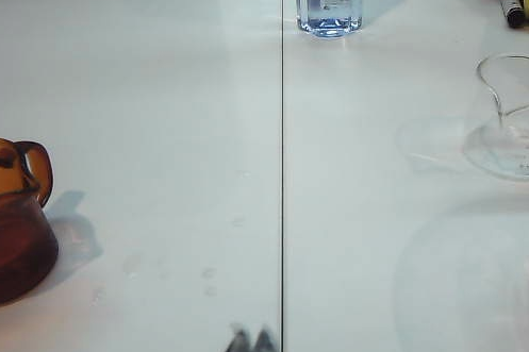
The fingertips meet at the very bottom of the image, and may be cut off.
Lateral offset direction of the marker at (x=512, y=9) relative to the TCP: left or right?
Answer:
right
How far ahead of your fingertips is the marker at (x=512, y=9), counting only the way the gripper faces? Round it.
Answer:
15 in
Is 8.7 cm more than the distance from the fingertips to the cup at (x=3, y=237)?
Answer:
no
